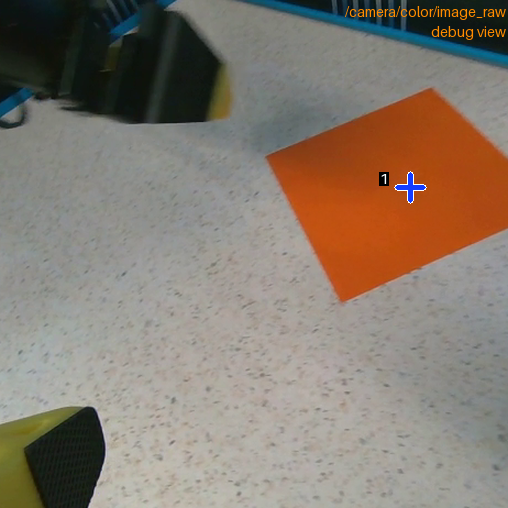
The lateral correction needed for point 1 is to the right.
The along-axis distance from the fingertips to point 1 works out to 30.2cm.
